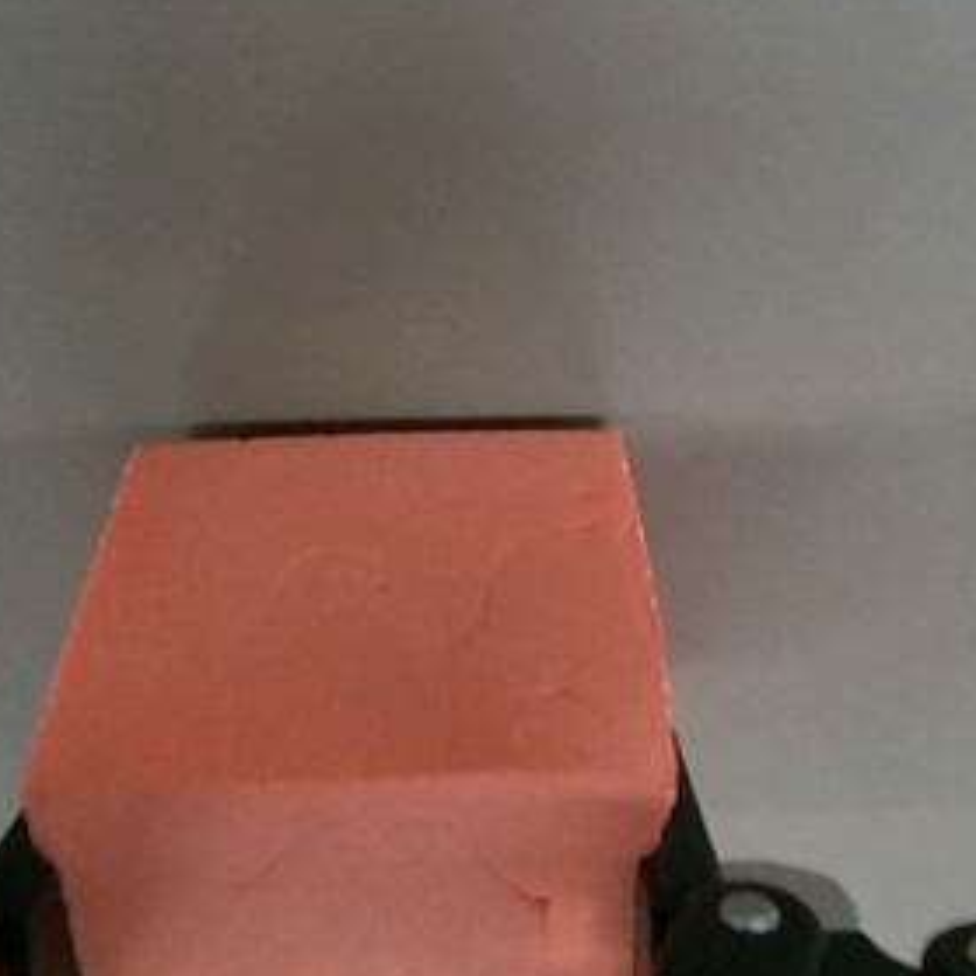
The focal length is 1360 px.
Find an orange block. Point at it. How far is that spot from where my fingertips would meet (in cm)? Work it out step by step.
Where the fingertips would meet: at (371, 788), depth ≈ 16.4 cm
Orange block: at (355, 778), depth ≈ 12.1 cm
Ahead = object depth - fingertip depth = 12.1 - 16.4 = -4.3 cm
Right of the fingertips ≈ 0.1 cm
Down from the fingertips ≈ -1.6 cm
Total distance = √(ahead² + right² + down²) = √((-4.3)² + 0.1² + (-1.6)²) = 4.6 cm
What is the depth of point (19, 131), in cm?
15.9
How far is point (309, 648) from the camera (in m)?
0.136
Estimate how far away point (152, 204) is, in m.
0.162
